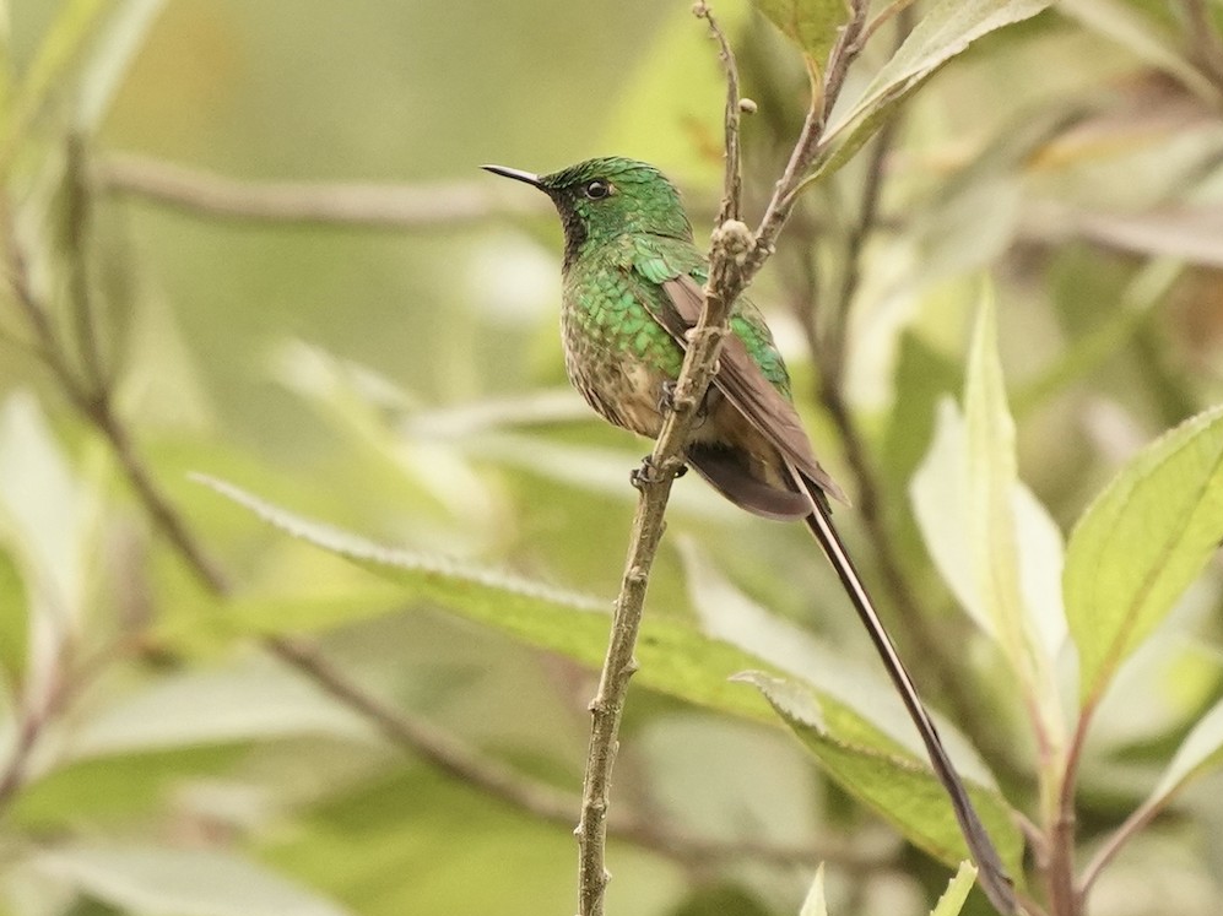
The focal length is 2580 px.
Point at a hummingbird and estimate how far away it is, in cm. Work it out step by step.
Location: (736, 411)
Endpoints: (566, 169), (1013, 911)
Apparent size = sqrt((1013 - 566)^2 + (911 - 169)^2) = 866 px
True size: about 17.1 cm
Depth = focal length * true size / apparent size = 2580 * 17.1 / 866 = 50.9 cm
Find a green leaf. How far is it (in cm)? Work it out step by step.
Location: (675, 677)
Endpoints: (204, 477), (1016, 835)
Apparent size = sqrt((1016 - 204)^2 + (835 - 477)^2) = 887 px
True size: about 16.5 cm
Depth = focal length * true size / apparent size = 2580 * 16.5 / 887 = 48.0 cm
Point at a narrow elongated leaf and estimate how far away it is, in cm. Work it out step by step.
Location: (994, 524)
Endpoints: (985, 290), (1055, 731)
Apparent size = sqrt((1055 - 985)^2 + (731 - 290)^2) = 447 px
True size: about 8.6 cm
Depth = focal length * true size / apparent size = 2580 * 8.6 / 447 = 49.6 cm
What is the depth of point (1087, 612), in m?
0.477
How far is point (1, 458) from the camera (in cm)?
73.1
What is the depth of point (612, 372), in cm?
51.5
